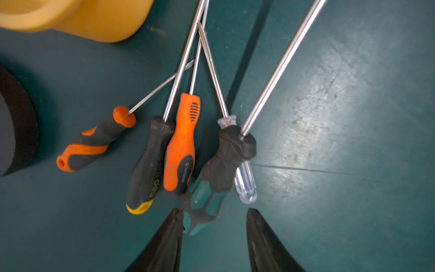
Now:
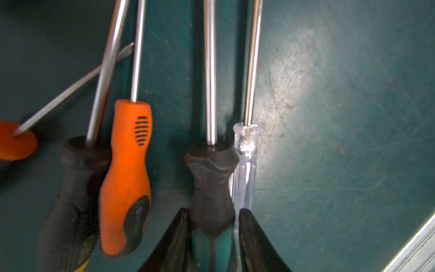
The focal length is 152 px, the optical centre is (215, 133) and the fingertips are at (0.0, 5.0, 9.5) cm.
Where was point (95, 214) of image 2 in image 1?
[162, 164]
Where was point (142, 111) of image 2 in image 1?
[195, 99]
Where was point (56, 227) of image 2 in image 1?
[142, 168]
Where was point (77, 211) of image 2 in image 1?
[153, 159]
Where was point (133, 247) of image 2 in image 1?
[181, 192]
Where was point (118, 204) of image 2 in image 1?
[176, 155]
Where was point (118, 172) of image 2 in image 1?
[178, 136]
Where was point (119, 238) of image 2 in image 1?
[173, 179]
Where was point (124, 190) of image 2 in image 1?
[180, 147]
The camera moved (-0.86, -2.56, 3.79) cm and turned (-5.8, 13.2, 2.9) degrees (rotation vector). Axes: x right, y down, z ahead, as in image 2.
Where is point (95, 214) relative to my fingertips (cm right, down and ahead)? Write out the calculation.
Same point in image 1: (162, 164)
Lens distortion: small
With the camera's turn undone = (162, 164) rotated by (5.8, -13.2, -2.9) degrees = (121, 155)
Shift in y = 155 - 214 = -59 px
Pixels from centre = 155 - 133 = 22 px
Depth = (focal length · move down - pixels from centre · move ahead) / shift = (152 · (-2.56) - 22 · 3.79) / (-59) = (-389.12 - 83.38) / (-59) = -472.5 / (-59) = 8.0 cm
Right of the camera ≈ -6.3 cm
Down from the camera ≈ 4.0 cm
From the fingertips = (right, down, depth) - fingertips = (-6.3, 4.0, 8.0) - (0.0, 5.0, 9.5) = (-6.3, -1.0, -1.5) cm
Between the fingers? no
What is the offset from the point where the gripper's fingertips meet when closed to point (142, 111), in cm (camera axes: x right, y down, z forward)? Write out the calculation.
Same point in image 1: (195, 99)
Lens distortion: small
With the camera's turn undone = (195, 99) rotated by (5.8, -13.2, -2.9) degrees = (154, 82)
Shift in y = 82 - 111 = -29 px
Pixels from centre = 82 - 133 = -51 px
Depth = (focal length · move down - pixels from centre · move ahead) / shift = (152 · (-2.56) - (-51) · 3.79) / (-29) = (-389.12 - (-193.29)) / (-29) = -195.83 / (-29) = 6.8 cm
Right of the camera = (x - centre x) · depth / focal length = (142 - 215) · 6.8 / 152 = -3.3 cm
Down from the camera = (y - centre y) · depth / focal length = (111 - 133) · 6.8 / 152 = -1.0 cm
From the fingertips = (right, down, depth) - fingertips = (-3.3, -1.0, 6.8) - (0.0, 5.0, 9.5) = (-3.3, -6.0, -2.7) cm
Between the fingers? no
